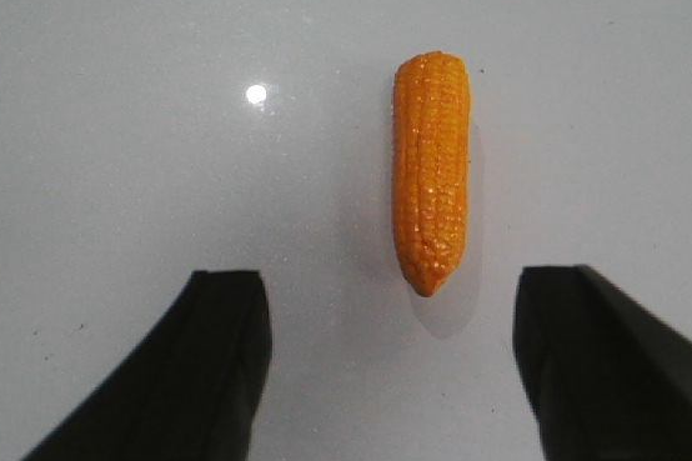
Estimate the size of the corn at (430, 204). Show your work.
Physical span ≈ 13.0 cm
Opposite edges: (429, 295), (432, 53)
Span in the image = √((432 − 429)² + (295 − 53)²) = 242 px
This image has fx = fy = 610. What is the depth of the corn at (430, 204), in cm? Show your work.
Distance from the camera = focal length × physical span ÷ span in the image = 610 × 13.0 ÷ 242 = 32.8 cm
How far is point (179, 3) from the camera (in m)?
0.409
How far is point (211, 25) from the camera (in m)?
0.401
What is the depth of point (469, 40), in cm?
39.6
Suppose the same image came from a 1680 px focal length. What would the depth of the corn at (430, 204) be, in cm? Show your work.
Distance from the camera = focal length × physical span ÷ span in the image = 1680 × 13.0 ÷ 242 = 90.2 cm
